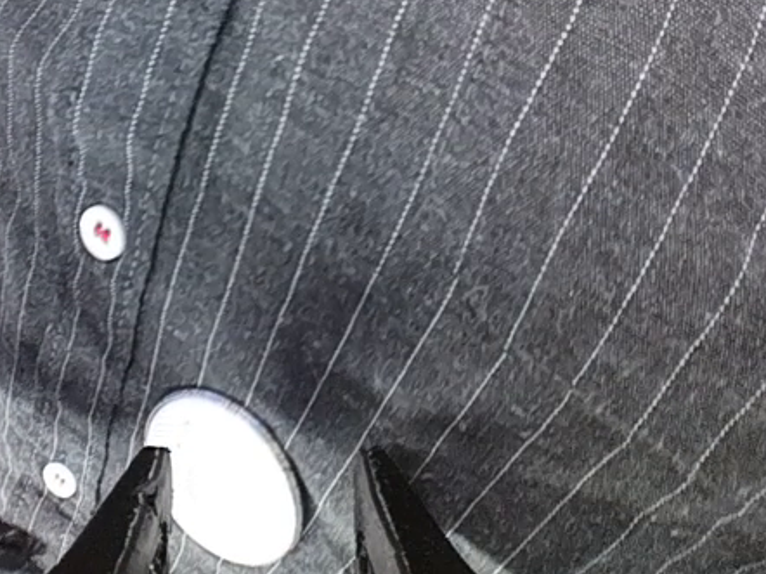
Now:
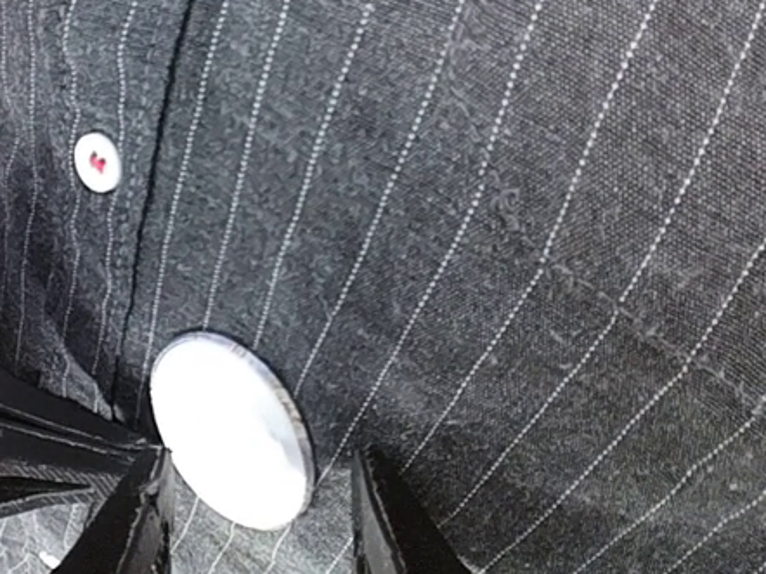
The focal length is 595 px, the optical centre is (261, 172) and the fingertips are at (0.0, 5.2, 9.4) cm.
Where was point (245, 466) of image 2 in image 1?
[237, 508]
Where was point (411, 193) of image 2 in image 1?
[393, 284]
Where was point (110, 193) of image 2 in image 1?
[113, 261]
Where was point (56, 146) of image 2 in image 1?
[61, 214]
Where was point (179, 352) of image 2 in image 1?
[174, 406]
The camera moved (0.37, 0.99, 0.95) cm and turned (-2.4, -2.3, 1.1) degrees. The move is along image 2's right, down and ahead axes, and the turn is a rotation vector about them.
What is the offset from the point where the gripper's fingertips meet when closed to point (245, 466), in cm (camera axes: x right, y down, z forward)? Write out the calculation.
Same point in image 1: (237, 508)
Lens distortion: large, but it has little effect on this depth
With the camera's turn undone = (237, 508) rotated by (2.4, 2.3, -1.1) degrees = (267, 476)
Disparity in x = 267 - 245 = 22 px
Pixels from centre = 267 - 261 = 6 px
Depth = (focal length × move right - pixels from centre × move ahead) / disparity = (595 × 0.37 - 6 × 0.95) / 22 = (220.15 - 5.7) / 22 = 214.45 / 22 = 9.7 cm
Right of the camera ≈ -0.3 cm
Down from the camera ≈ 5.2 cm
Offset = (right, down, depth) - fingertips = (-0.3, 5.2, 9.7) - (0.0, 5.2, 9.4) = (-0.3, 0.0, 0.3) cm
Between the fingers? yes
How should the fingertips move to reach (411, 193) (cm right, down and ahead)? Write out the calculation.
Same point in image 1: (393, 284)
Lens distortion: small
With the camera's turn undone = (393, 284) rotated by (2.4, 2.3, -1.1) degrees = (419, 257)
Disparity in y = 257 - 193 = 64 px
Pixels from centre = 257 - 172 = 85 px
Depth = (focal length × move down - pixels from centre × move ahead) / disparity = (595 × 0.99 - 85 × 0.95) / 64 = (589.05 - 80.75) / 64 = 508.3 / 64 = 7.9 cm
Right of the camera = (x - centre x) × depth / focal length = (411 - 261) × 7.9 / 595 = 2.0 cm
Down from the camera = (y - centre y) × depth / focal length = (193 - 172) × 7.9 / 595 = 0.3 cm
Offset = (right, down, depth) - fingertips = (2.0, 0.3, 7.9) - (0.0, 5.2, 9.4) = (2.0, -4.9, -1.5) cm
Between the fingers? no
